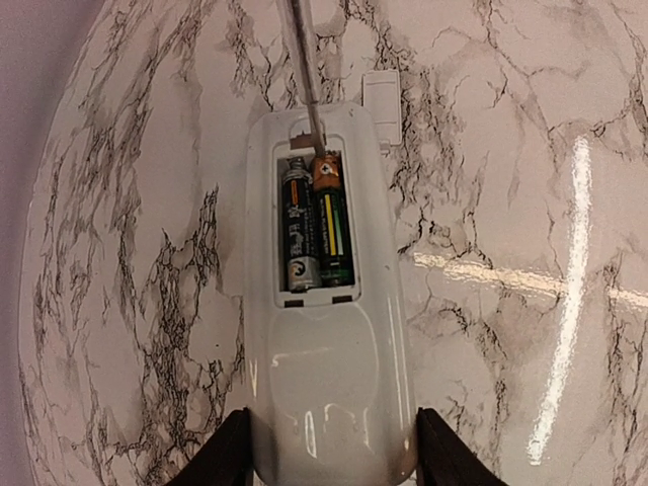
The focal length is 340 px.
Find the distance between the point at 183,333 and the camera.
About 22.9 cm

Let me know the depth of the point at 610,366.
About 14.8 cm

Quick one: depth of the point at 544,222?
About 16.9 cm

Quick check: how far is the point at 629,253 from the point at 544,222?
About 6.2 cm

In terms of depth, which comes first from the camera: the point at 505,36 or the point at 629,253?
The point at 629,253

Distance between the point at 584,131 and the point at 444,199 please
About 10.7 cm

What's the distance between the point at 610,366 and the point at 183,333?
About 28.5 cm

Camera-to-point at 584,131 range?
About 16.4 cm

